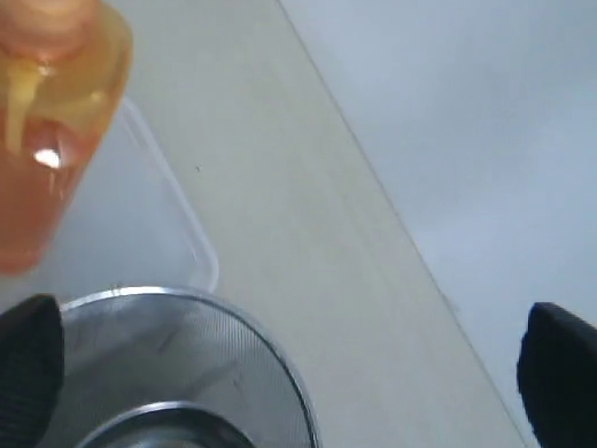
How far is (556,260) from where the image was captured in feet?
1.55

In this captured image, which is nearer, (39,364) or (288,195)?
(39,364)

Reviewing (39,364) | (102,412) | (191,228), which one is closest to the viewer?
(39,364)

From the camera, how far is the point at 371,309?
0.52m

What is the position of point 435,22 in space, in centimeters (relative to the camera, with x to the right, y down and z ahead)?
(11.8, -17.3, 47.5)

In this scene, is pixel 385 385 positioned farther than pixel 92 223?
Yes

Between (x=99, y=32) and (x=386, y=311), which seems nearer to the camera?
(x=99, y=32)

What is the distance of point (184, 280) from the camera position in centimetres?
43.6

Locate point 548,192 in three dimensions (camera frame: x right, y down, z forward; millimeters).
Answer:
(201, -26, 455)

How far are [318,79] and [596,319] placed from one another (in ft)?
1.12

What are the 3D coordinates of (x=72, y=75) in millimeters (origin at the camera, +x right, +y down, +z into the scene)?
(-86, -57, 215)

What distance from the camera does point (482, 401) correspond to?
1.822 feet

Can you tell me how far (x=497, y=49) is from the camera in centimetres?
44.3

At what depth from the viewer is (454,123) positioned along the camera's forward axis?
497 millimetres

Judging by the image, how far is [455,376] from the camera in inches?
21.56

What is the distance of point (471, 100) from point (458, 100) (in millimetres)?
12

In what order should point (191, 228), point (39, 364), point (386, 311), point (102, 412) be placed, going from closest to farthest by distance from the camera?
point (39, 364) < point (102, 412) < point (191, 228) < point (386, 311)

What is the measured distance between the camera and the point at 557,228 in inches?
18.13

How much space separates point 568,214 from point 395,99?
0.19 metres

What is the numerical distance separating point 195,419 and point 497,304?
1.028 ft

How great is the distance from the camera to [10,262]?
34.0 cm

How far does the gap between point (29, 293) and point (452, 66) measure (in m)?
0.37

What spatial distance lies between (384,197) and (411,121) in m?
0.09
